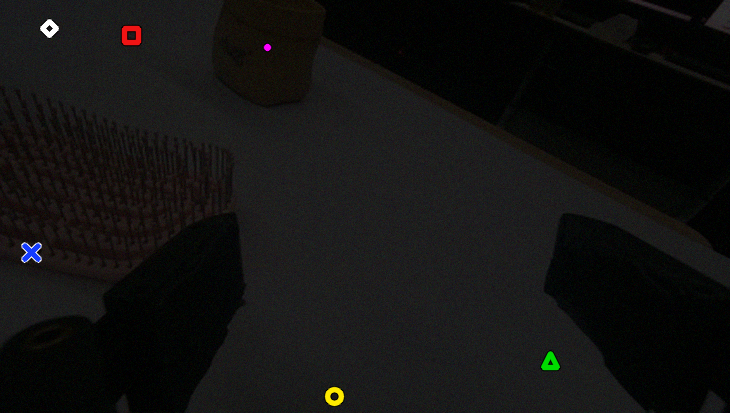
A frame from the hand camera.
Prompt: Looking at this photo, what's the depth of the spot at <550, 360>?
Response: 18.4 centimetres

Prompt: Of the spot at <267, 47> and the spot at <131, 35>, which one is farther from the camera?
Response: The spot at <131, 35>

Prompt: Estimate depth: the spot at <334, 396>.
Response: 14.0 centimetres

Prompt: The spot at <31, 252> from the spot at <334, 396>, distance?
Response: 13.0 centimetres

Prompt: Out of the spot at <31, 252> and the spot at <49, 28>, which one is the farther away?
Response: The spot at <49, 28>

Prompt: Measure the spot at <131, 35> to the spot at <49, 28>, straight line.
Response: 5.8 centimetres

